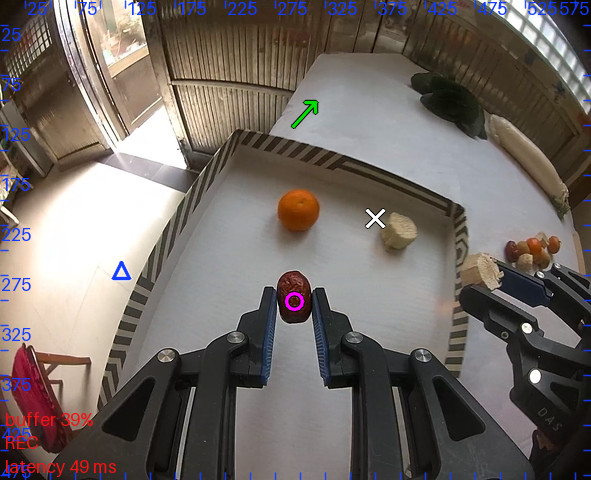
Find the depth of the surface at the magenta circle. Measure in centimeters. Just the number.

11.5

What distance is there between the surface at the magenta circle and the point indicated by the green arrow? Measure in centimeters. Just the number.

27.4

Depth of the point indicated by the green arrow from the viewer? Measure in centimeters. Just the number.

27.2

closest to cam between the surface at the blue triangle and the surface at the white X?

surface at the white X

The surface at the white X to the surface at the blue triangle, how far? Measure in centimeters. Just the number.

119.0

